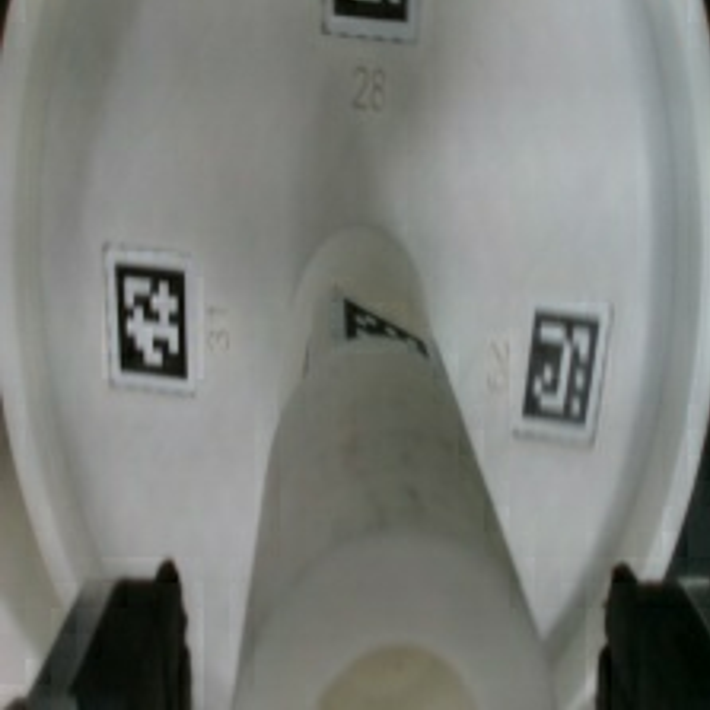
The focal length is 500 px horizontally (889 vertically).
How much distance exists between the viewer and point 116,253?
0.491ft

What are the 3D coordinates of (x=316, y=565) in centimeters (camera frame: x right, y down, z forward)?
(-0.5, 1.4, 6.1)

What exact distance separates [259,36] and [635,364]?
12.7 centimetres

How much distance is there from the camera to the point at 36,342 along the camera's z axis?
15.0 cm

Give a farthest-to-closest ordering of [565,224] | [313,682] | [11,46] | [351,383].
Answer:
[565,224] → [11,46] → [351,383] → [313,682]

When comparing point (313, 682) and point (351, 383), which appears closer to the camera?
point (313, 682)

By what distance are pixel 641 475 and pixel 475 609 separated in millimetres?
129

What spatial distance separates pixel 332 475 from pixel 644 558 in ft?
0.434

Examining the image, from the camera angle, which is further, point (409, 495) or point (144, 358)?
point (144, 358)

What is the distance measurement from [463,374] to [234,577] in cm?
8.6

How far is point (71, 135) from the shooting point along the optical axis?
14.2cm

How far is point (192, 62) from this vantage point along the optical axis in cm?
13.9

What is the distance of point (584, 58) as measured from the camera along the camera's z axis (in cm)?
14.0

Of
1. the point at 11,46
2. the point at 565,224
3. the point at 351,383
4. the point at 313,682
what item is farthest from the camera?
the point at 565,224

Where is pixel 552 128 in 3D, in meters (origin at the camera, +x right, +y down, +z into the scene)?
(0.057, -0.037, 0.144)

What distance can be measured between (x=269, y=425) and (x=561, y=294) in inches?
3.71

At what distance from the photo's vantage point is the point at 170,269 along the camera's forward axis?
0.151 metres

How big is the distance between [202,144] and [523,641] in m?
0.117

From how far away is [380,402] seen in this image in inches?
3.18

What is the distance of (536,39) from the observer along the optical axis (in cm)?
13.9

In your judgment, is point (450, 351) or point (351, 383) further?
point (450, 351)

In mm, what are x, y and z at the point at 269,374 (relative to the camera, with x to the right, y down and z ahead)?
(-27, 3, 158)

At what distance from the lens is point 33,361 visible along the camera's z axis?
14.9 centimetres
